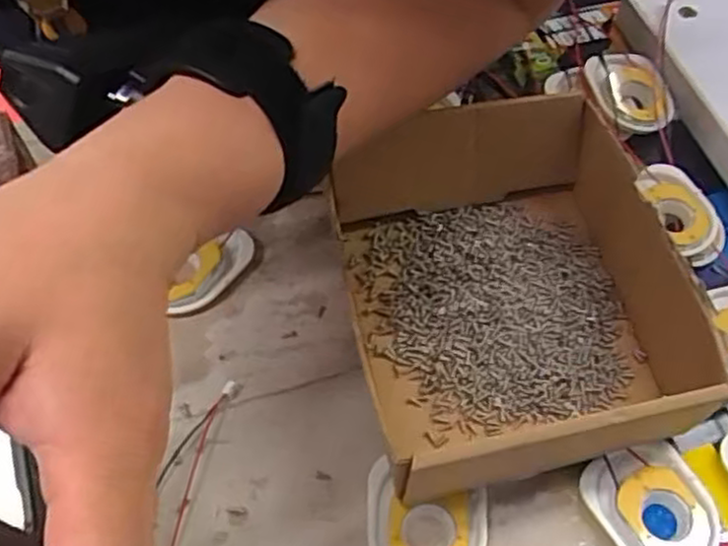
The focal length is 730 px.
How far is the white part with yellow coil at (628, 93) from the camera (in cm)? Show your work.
Edges: (608, 54), (649, 133)
Actual span: about 5.3 cm
Span in the image = sqrt((649 - 608)^2 + (133 - 54)^2) = 89 px
Distance = focal length * actual span / span in the image = 730 * 5.3 / 89 = 43.5 cm
